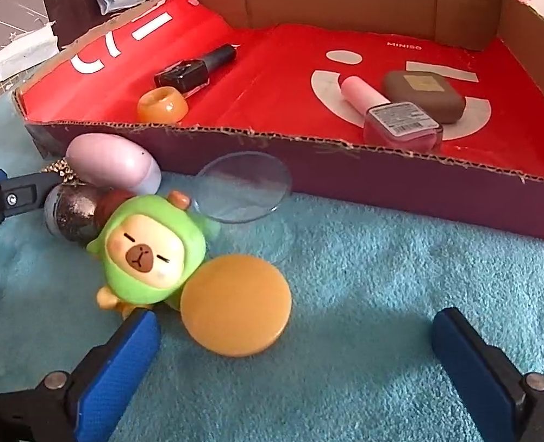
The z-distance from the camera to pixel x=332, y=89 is 220 mm.
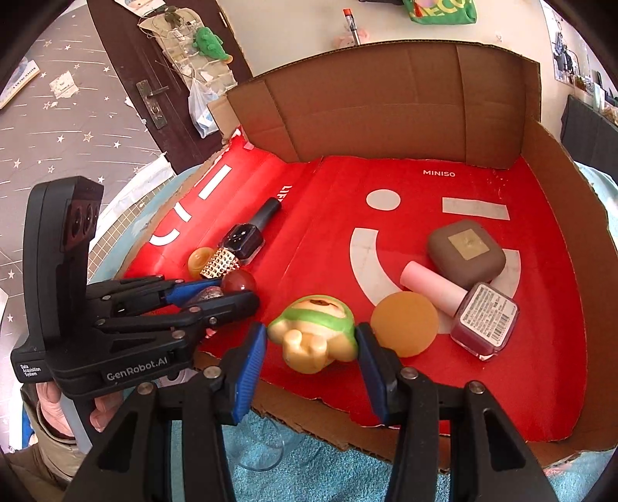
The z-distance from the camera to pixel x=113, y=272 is 331 mm.
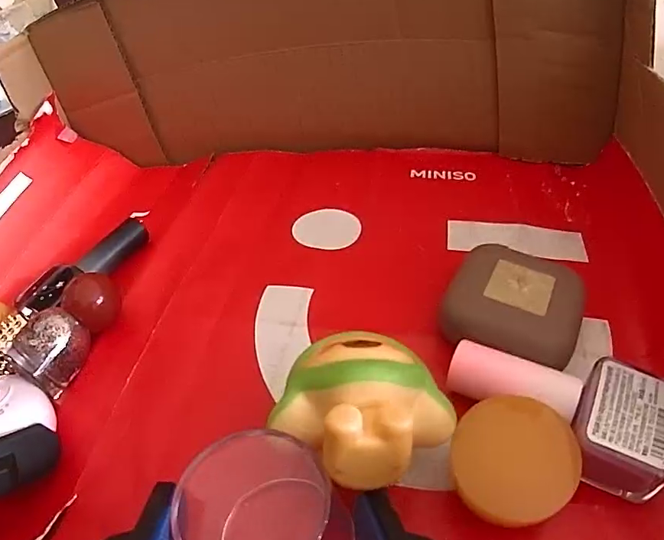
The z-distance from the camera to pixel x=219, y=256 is 213 mm.
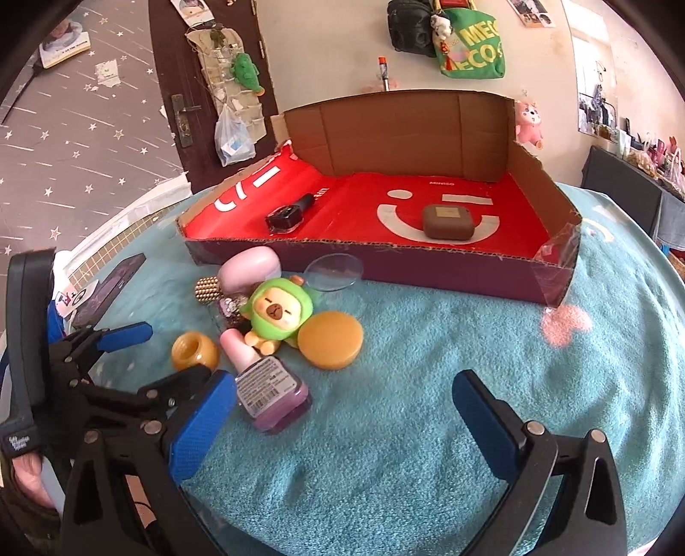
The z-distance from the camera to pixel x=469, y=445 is 100 mm.
